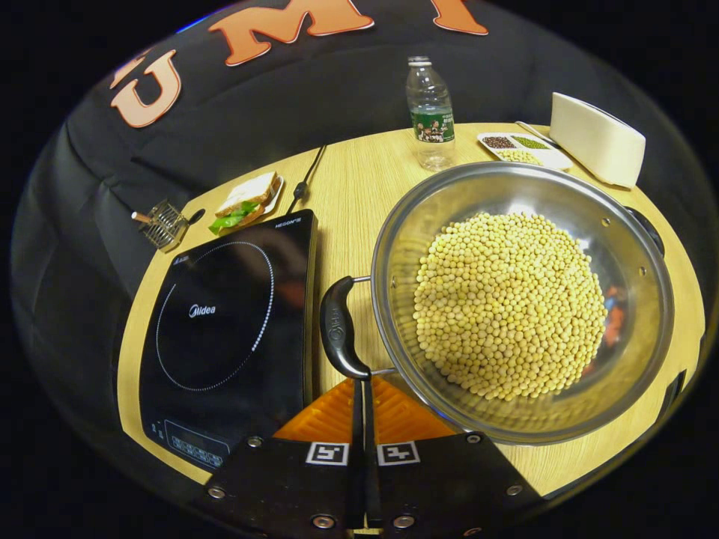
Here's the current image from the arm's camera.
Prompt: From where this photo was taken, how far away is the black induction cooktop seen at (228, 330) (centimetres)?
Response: 18.9 centimetres

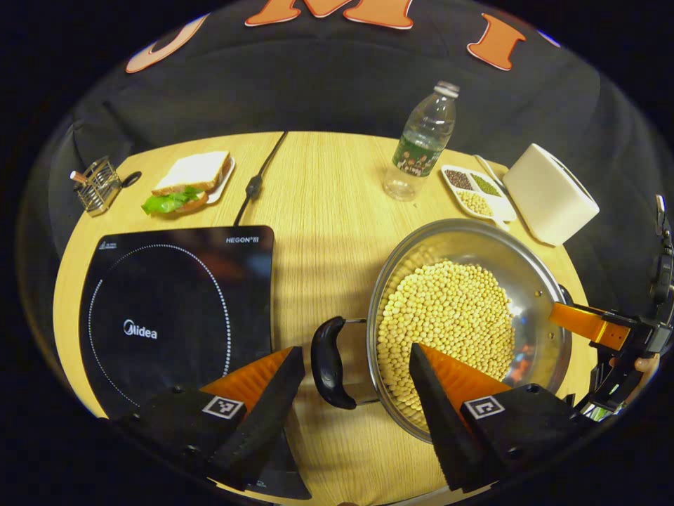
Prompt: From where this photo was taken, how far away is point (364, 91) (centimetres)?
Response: 35.2 centimetres

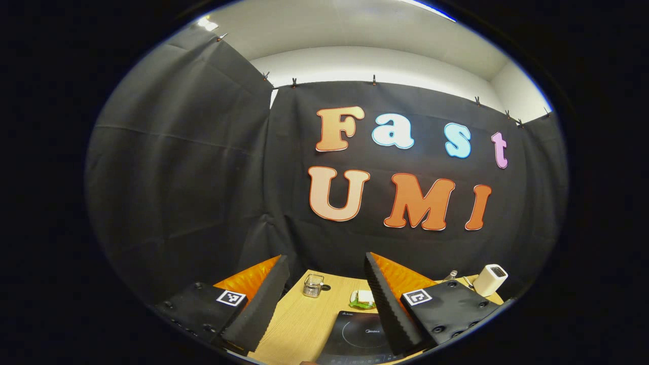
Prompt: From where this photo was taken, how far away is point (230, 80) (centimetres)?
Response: 54.6 centimetres

